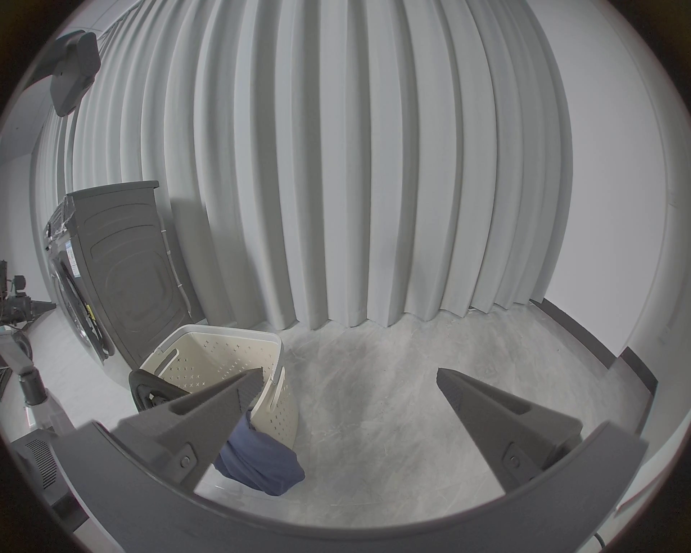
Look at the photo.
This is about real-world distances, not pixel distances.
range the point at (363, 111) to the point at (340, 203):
39.7cm.
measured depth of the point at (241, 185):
71.4cm.
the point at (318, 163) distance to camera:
70.1cm.
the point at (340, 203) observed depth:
73.4cm.
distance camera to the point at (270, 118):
59.1cm.
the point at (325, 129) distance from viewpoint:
63.9cm.
